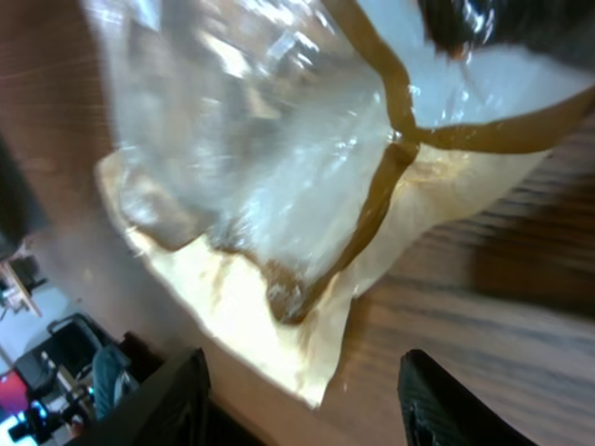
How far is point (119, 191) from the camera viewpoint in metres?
0.231

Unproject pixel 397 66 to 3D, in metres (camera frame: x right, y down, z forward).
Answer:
(0.022, -0.035, 0.089)

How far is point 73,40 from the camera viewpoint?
19.5 cm

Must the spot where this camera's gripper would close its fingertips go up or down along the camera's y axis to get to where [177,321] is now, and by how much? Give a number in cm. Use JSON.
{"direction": "down", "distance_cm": 3.4}

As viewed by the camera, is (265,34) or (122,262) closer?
(265,34)

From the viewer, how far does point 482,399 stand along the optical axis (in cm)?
11.7

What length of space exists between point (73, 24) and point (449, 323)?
8.01 inches

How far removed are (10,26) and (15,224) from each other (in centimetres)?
26.6

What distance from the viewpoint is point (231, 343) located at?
0.728 feet

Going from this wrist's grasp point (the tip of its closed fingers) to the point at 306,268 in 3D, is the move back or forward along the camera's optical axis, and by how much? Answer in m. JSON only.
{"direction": "forward", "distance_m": 0.051}

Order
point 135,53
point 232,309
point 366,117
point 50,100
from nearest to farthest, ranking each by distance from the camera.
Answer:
point 366,117 < point 135,53 < point 232,309 < point 50,100

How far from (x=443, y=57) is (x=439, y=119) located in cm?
1.3

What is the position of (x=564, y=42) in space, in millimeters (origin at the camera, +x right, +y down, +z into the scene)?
(46, -31, 66)

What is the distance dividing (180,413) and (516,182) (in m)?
0.081

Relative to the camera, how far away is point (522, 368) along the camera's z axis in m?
0.102

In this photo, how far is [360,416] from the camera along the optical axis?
0.563ft

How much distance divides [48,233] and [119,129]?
33.0cm

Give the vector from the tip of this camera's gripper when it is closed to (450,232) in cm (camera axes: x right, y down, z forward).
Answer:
(3.5, -3.2, 0.4)

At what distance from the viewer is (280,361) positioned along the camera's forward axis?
19.4 cm

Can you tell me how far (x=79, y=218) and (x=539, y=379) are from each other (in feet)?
1.138

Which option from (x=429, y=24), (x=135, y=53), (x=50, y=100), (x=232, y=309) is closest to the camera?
(x=429, y=24)

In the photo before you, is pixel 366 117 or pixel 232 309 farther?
pixel 232 309

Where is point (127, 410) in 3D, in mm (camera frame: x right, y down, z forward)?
(-27, 30, 65)

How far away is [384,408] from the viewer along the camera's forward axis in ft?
0.511

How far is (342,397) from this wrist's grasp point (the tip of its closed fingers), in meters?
0.091

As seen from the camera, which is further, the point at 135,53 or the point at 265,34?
the point at 135,53

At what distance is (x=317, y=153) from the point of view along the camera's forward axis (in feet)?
0.387
